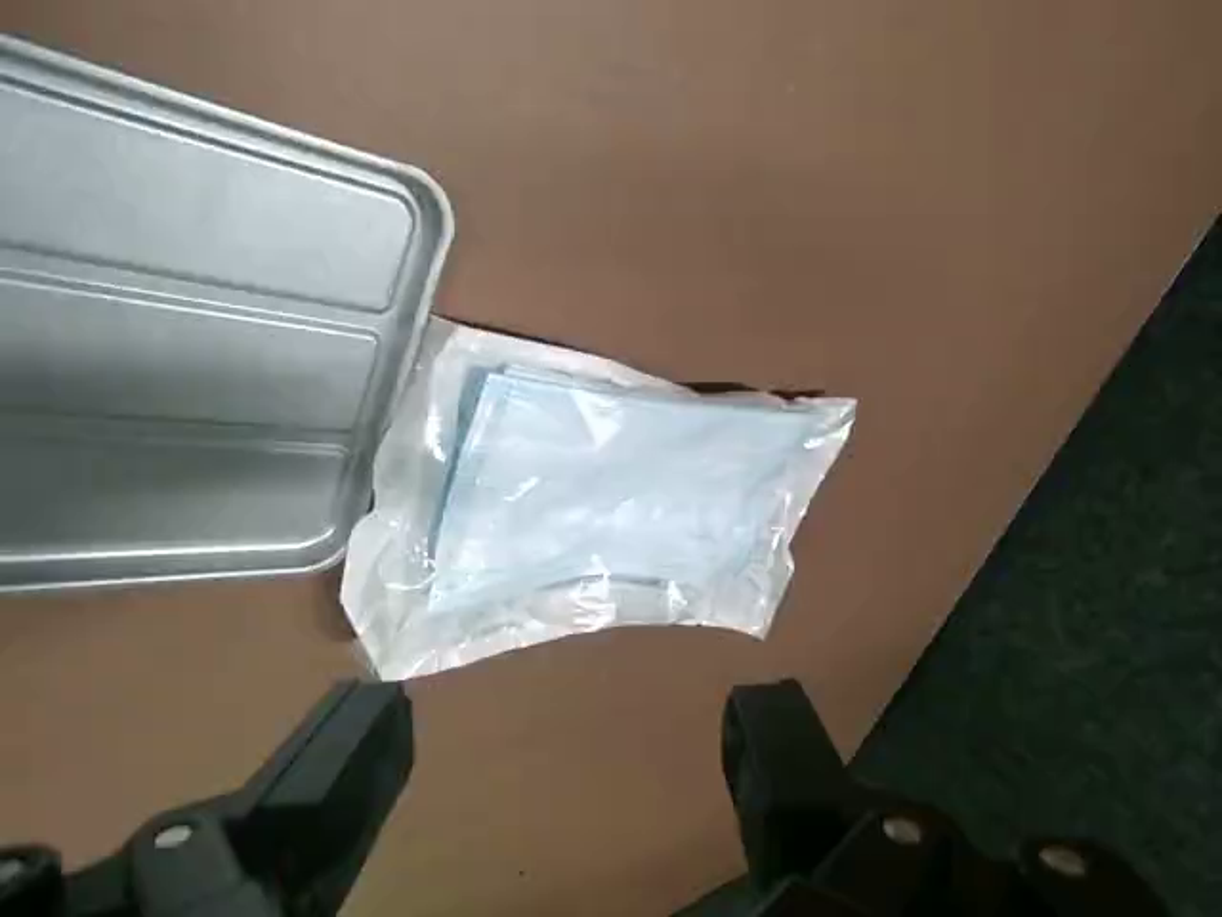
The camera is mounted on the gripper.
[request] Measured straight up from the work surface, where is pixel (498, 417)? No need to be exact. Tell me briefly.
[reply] Relative to the work surface, the height of pixel (498, 417) is 0.02m.
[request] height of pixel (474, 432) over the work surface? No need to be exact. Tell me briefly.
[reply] Relative to the work surface, the height of pixel (474, 432) is 0.02m.
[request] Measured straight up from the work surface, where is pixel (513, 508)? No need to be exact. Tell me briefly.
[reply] Relative to the work surface, the height of pixel (513, 508) is 0.03m.
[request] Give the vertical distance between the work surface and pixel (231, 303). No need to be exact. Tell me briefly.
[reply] Pixel (231, 303) is 0.00m above the work surface.
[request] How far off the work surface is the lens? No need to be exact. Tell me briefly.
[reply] The lens's height over the work surface is 0.22m.
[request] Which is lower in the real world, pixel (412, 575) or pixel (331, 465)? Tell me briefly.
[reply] The one that's lower is pixel (331, 465).
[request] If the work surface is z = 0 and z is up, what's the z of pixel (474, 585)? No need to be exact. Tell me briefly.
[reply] Pixel (474, 585) is 0.03m above the work surface.
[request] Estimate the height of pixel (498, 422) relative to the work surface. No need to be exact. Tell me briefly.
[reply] Measured up from the work surface, pixel (498, 422) is at 0.02m.
